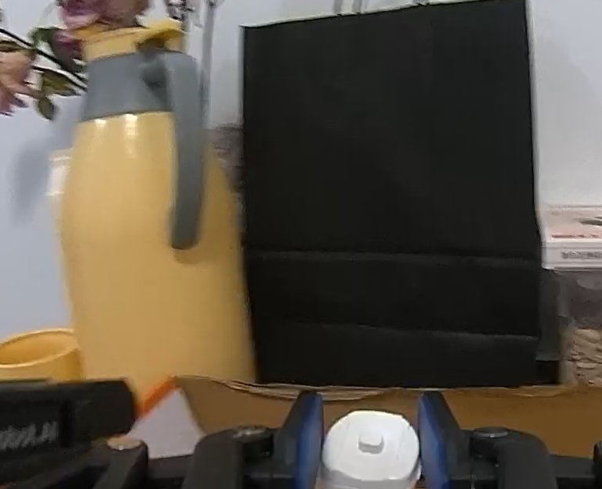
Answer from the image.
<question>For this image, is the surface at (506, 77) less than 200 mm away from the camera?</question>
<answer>No.</answer>
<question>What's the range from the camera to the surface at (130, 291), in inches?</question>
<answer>15.2 in.</answer>
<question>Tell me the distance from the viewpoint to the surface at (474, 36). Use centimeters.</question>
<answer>40.3 cm.</answer>
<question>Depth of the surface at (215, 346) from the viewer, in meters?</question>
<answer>0.409 m.</answer>
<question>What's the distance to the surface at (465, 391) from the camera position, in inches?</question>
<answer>13.0 in.</answer>
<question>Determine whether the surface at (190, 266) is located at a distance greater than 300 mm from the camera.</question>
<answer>Yes.</answer>
